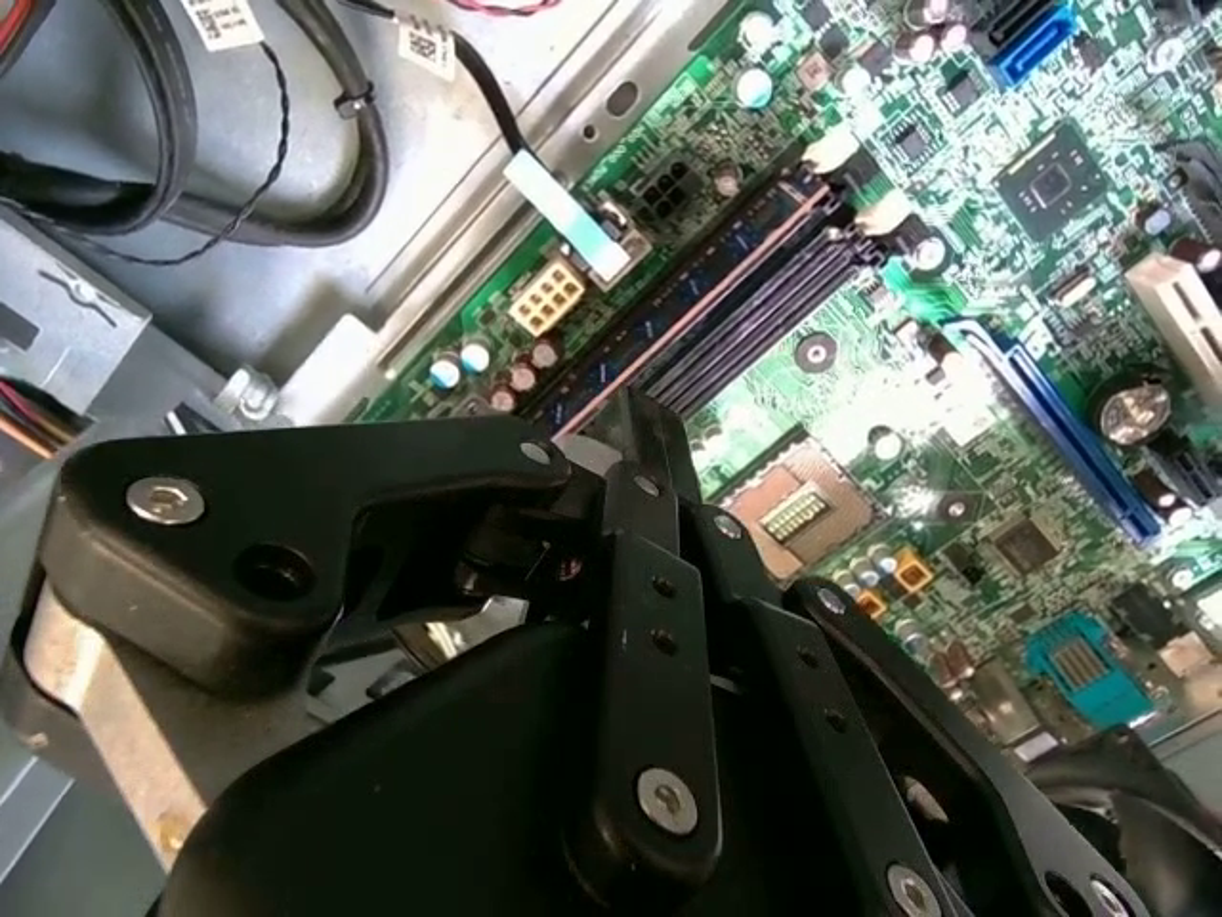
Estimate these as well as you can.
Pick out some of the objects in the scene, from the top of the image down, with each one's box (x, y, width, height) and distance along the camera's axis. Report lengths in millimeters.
green computer motherboard: [365, 0, 857, 743]; 230 mm
black cable: [0, 0, 199, 235]; 179 mm
black cable: [0, 0, 390, 250]; 201 mm
black cable: [453, 32, 78, 121]; 178 mm

